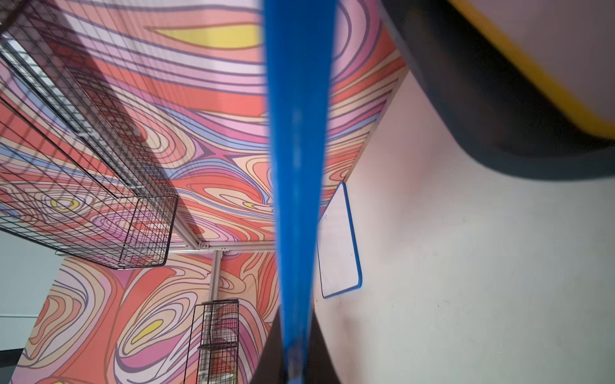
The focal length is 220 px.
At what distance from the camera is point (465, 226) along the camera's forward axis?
0.190m

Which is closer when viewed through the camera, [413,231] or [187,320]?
[413,231]

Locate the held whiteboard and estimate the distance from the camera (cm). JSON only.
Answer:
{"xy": [296, 166], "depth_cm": 4.3}

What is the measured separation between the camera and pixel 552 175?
79 mm

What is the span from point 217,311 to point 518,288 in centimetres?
82.9

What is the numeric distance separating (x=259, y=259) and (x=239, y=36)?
76.1 cm

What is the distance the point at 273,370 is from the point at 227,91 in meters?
0.350

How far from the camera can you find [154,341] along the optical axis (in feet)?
2.362

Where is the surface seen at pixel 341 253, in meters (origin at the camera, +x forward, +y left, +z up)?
(0.502, -0.103, -0.133)

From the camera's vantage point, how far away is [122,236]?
0.770 meters

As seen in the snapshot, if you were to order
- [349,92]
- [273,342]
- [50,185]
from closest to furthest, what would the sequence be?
[273,342] < [349,92] < [50,185]

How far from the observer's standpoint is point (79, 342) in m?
0.697

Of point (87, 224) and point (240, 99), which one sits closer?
point (240, 99)

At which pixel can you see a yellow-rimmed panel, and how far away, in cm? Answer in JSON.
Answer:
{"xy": [549, 85], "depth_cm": 10.6}

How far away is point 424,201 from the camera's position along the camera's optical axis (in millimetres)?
240

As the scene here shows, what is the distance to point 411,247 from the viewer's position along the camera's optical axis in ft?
0.855

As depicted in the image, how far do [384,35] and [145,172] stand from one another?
49.4 centimetres

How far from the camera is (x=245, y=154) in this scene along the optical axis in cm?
45.9

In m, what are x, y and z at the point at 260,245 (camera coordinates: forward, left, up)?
(0.895, 0.153, -0.208)
